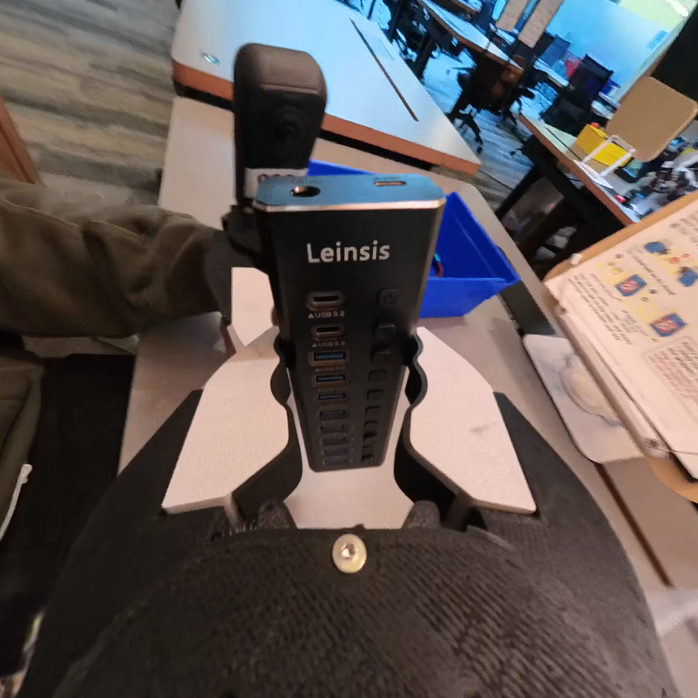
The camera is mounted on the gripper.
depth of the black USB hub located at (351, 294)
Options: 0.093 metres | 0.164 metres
0.093 metres
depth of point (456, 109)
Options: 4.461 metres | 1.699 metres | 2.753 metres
2.753 metres
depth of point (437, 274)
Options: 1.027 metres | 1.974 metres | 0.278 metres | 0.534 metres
0.534 metres
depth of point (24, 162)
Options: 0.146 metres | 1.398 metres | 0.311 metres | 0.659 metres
0.659 metres
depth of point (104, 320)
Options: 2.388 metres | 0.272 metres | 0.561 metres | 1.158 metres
0.272 metres
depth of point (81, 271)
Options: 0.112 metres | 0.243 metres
0.243 metres
